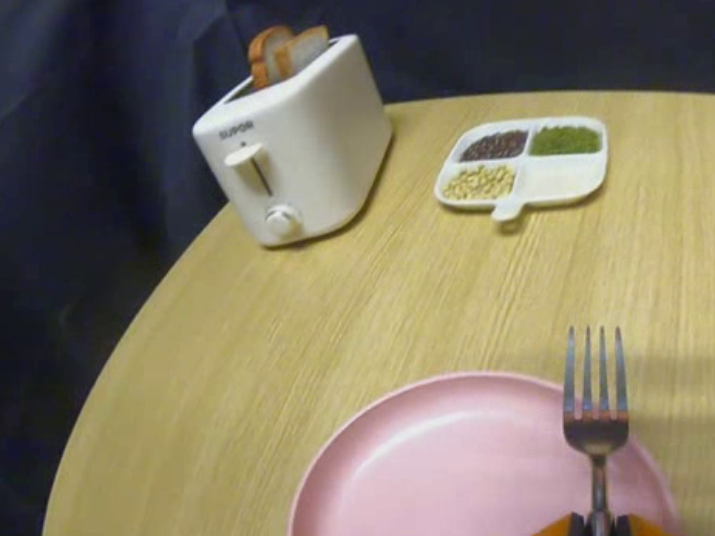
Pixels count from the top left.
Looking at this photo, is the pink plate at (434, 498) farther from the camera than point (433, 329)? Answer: no
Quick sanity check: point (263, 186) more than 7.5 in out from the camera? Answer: yes
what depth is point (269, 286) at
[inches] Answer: 18.7 in
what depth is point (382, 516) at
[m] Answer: 0.247 m
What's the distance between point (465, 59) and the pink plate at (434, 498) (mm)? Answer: 700 mm
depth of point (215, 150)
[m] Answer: 0.424 m
